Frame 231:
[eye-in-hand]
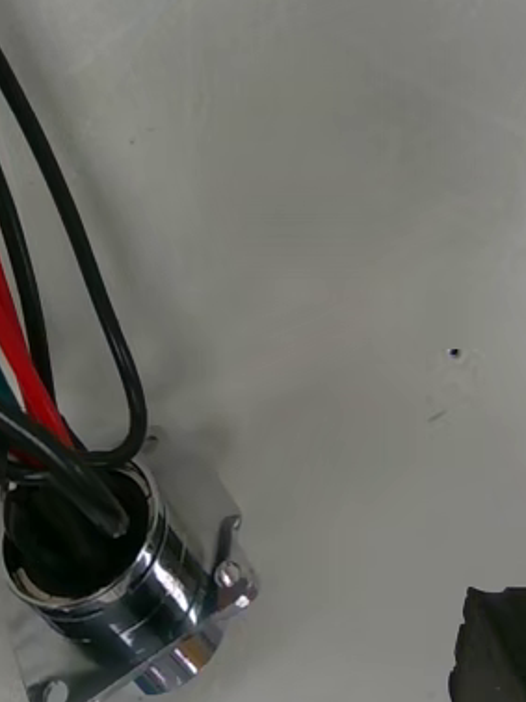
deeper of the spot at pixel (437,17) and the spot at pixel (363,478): spot at pixel (363,478)
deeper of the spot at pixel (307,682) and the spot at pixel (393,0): spot at pixel (307,682)
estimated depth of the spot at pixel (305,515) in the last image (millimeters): 135
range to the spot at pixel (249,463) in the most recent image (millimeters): 126
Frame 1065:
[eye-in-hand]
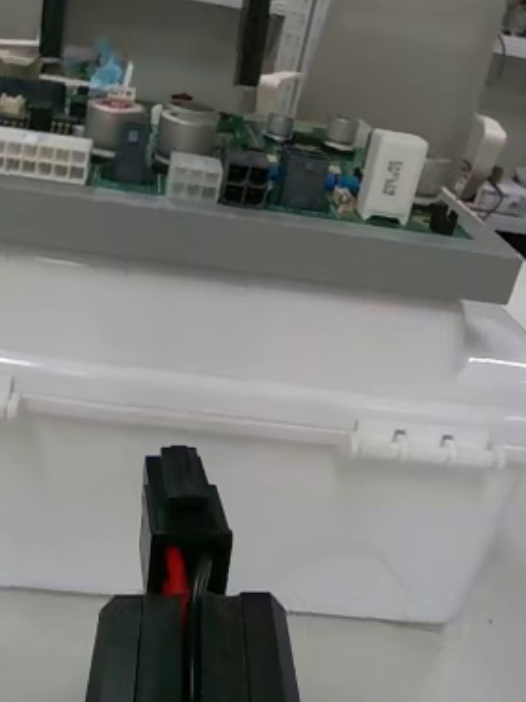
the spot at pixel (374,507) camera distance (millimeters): 259
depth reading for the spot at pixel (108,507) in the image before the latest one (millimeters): 100
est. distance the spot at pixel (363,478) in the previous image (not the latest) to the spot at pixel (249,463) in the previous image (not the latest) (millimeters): 23
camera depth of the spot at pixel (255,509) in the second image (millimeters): 256
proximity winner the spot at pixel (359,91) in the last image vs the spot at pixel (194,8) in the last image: spot at pixel (359,91) in the last image
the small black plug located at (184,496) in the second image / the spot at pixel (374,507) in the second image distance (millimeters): 147
